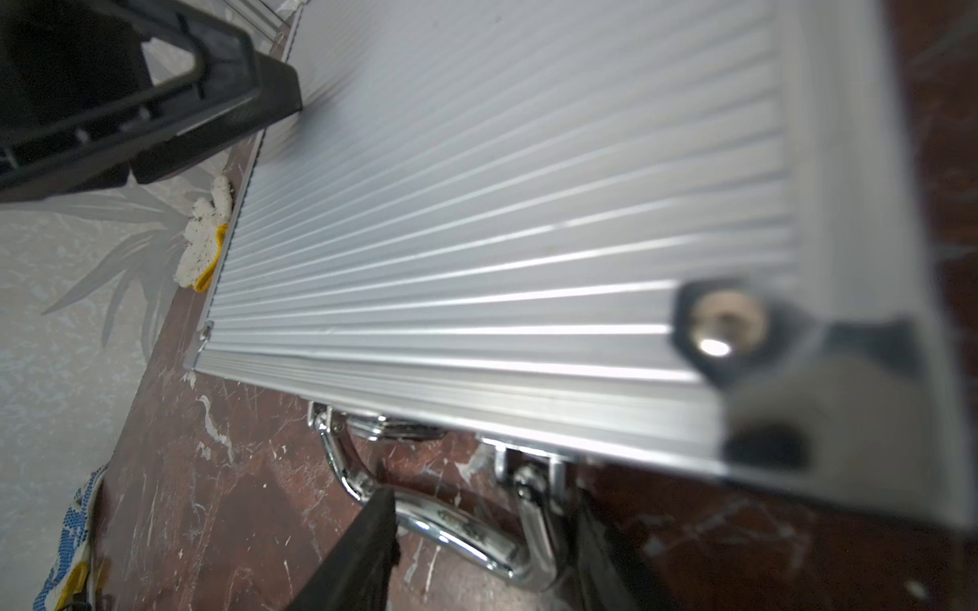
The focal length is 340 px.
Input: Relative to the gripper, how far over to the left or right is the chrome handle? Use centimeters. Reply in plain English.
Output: 1.2 cm to the right, approximately.
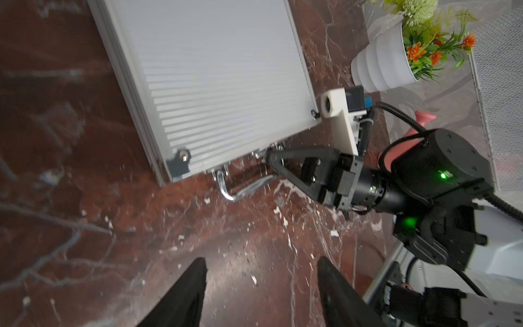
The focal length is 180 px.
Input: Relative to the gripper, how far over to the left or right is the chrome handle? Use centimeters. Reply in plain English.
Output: 0.3 cm to the right, approximately.
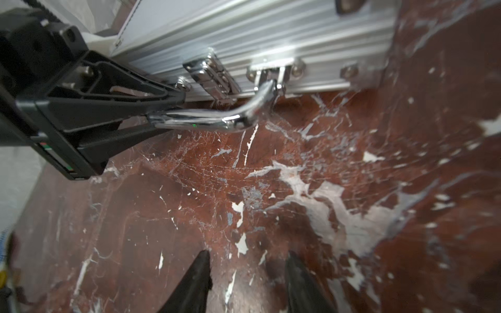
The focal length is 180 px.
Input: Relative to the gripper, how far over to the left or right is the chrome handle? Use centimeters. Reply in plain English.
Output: 0.6 cm to the left, approximately.
